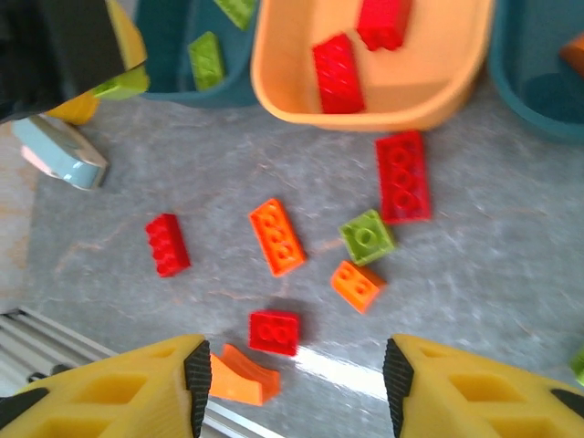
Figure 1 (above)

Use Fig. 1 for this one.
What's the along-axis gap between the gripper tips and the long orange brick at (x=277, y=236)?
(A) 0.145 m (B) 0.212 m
B

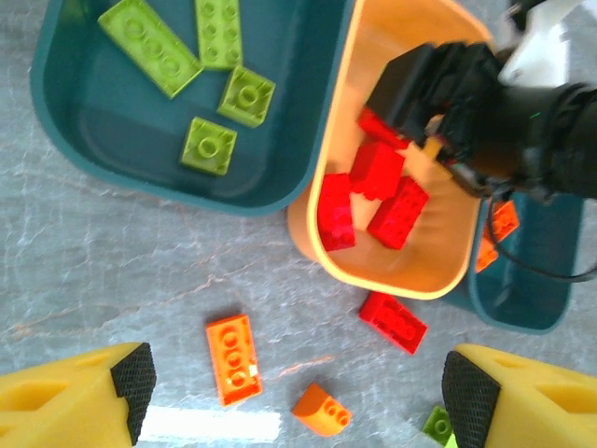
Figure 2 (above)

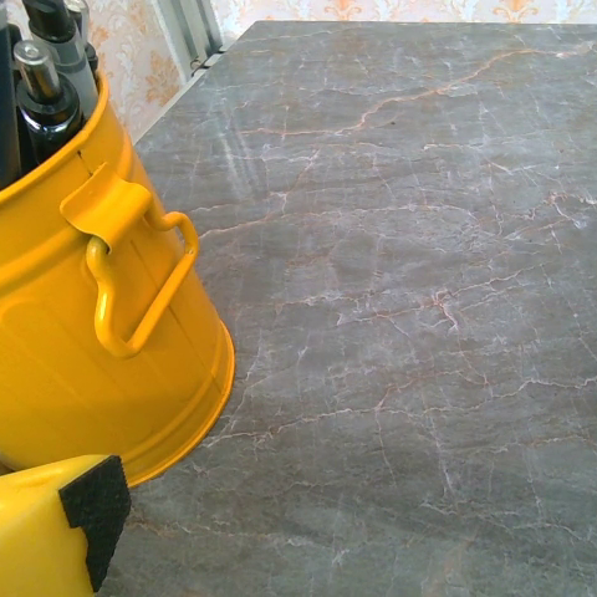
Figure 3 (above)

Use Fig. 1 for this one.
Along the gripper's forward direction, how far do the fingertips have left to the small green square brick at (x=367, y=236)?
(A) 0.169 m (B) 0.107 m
A

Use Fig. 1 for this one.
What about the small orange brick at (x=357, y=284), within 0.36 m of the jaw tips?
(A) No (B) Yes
B

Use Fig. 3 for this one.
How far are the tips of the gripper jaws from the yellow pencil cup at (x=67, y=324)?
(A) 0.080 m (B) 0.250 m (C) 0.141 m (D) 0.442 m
A

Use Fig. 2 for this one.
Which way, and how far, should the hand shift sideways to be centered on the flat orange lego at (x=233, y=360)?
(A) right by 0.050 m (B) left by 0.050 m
B

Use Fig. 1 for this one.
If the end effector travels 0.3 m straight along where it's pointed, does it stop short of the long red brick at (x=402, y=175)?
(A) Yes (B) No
B

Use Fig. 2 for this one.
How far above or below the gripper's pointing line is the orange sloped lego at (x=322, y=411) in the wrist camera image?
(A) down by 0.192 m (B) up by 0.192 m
A

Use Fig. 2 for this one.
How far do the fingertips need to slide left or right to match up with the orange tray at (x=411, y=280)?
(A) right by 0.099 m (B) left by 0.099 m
A

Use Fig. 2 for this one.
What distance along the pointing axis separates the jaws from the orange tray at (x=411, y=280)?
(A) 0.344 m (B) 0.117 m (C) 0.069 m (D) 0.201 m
D

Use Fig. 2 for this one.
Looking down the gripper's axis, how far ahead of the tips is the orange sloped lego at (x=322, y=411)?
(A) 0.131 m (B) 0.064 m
A

